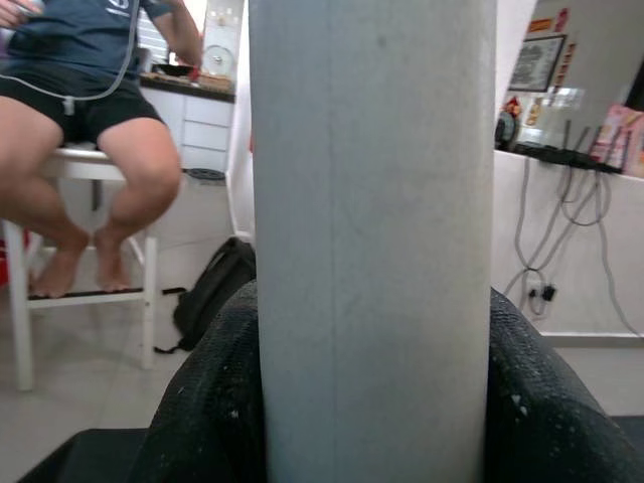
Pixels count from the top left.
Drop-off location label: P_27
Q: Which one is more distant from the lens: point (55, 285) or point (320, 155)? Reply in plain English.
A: Point (55, 285) lies farther out.
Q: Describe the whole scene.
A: A smooth pale grey cylinder stands upright close to the camera, with dark, rough-looking gripper parts on either side of it. Behind it on the left, a person in dark shorts and a dark shirt sits on a white stool near a black bag on the floor. On the right, cables hang down a low white wall with a black device and other items on its ledge.
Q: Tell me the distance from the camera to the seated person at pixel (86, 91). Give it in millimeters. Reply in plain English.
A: It's 971 mm away.
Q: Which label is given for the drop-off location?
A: The drop-off location label is P_27.
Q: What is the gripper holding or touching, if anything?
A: Apparently a pale grey cylinder
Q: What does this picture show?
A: A large pale grey cylinder fills the middle of the view, with a room behind it where a barefoot person sits on a white stool.
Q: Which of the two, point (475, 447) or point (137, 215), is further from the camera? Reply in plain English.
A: Point (137, 215).
